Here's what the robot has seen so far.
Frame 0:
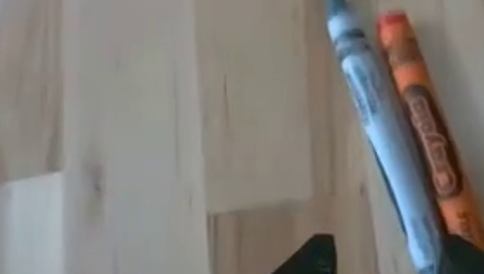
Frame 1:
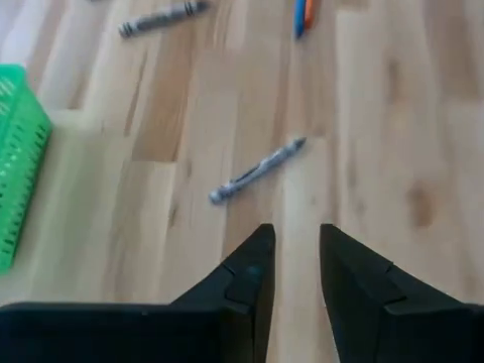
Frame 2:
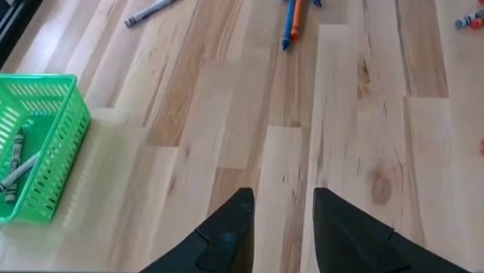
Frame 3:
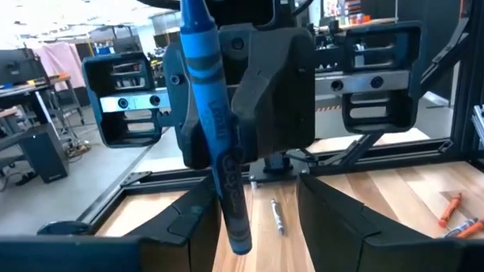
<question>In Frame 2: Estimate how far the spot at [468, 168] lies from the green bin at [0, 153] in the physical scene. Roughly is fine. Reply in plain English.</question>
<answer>A straight line from the green bin at [0, 153] to the spot at [468, 168] would be 47 centimetres long.</answer>
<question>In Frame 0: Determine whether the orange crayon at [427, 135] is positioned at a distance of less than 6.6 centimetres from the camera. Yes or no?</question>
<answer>No</answer>
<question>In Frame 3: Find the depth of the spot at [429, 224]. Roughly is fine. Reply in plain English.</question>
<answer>The camera is separated from the spot at [429, 224] by 38 centimetres.</answer>
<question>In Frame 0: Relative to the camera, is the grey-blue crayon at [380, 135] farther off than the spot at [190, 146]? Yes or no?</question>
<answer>No</answer>
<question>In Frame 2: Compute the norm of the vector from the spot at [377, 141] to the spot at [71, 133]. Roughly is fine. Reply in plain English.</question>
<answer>The actual distance between the spot at [377, 141] and the spot at [71, 133] is close to 30 centimetres.</answer>
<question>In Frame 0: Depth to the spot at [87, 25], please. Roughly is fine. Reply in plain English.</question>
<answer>The spot at [87, 25] sits 18 centimetres from the camera.</answer>
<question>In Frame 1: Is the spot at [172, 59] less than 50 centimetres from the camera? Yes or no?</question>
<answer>Yes</answer>
